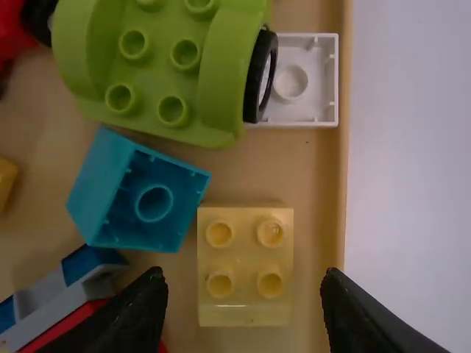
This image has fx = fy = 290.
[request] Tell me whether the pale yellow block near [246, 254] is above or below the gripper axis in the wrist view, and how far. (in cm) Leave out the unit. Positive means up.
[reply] 0.8
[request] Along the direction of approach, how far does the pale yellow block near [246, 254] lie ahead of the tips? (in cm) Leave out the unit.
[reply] 0.5
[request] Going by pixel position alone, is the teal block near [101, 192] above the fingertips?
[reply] yes
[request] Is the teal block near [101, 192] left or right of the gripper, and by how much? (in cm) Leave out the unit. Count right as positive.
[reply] -4.3
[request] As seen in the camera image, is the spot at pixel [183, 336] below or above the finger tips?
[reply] below
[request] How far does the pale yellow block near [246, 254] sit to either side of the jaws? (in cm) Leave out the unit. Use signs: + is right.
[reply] 0.1
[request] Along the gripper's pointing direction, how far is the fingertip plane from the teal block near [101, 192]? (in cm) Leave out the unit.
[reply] 0.6
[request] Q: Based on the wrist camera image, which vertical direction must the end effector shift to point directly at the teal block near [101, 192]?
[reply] up
